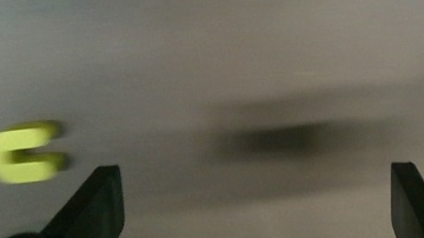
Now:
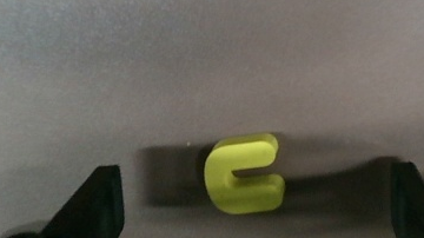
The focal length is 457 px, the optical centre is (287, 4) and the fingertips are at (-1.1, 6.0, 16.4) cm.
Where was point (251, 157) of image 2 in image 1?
[23, 140]
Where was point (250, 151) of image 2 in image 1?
[22, 136]
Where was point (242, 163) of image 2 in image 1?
[16, 145]
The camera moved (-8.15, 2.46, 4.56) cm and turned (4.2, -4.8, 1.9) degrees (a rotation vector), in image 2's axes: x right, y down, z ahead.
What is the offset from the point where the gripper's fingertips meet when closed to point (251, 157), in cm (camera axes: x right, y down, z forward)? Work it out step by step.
Match in image 1: (23, 140)
Lens distortion: small
Corrected for the turn = (23, 140) rotated by (-4.2, 4.8, -1.9) degrees = (71, 179)
Disparity in x = 71 - 251 = -180 px
Pixels from centre = 71 - 287 = -216 px
Depth = (focal length * move right - pixels from centre * move ahead) / disparity = (457 * (-8.15) - (-216) * 4.56) / (-180) = (-3724.55 - (-984.96)) / (-180) = -2739.59 / (-180) = 15.2 cm
Right of the camera = (x - centre x) * depth / focal length = (251 - 287) * 15.2 / 457 = -1.2 cm
Down from the camera = (y - centre y) * depth / focal length = (157 - 4) * 15.2 / 457 = 5.1 cm
From the fingertips = (right, down, depth) - fingertips = (-1.2, 5.1, 15.2) - (-1.1, 6.0, 16.4) = (-0.1, -0.9, -1.2) cm
If I closed now, would that point be between the fingertips? yes
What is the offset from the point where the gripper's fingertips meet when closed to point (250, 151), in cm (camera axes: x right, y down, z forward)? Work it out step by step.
Match in image 1: (22, 136)
Lens distortion: small
Corrected for the turn = (22, 136) rotated by (-4.2, 4.8, -1.9) degrees = (70, 175)
Disparity in x = 70 - 250 = -180 px
Pixels from centre = 70 - 287 = -217 px
Depth = (focal length * move right - pixels from centre * move ahead) / disparity = (457 * (-8.15) - (-217) * 4.56) / (-180) = (-3724.55 - (-989.52)) / (-180) = -2735.03 / (-180) = 15.2 cm
Right of the camera = (x - centre x) * depth / focal length = (250 - 287) * 15.2 / 457 = -1.2 cm
Down from the camera = (y - centre y) * depth / focal length = (151 - 4) * 15.2 / 457 = 4.9 cm
From the fingertips = (right, down, depth) - fingertips = (-1.2, 4.9, 15.2) - (-1.1, 6.0, 16.4) = (-0.1, -1.1, -1.2) cm
If I closed now, would that point be between the fingertips? maybe
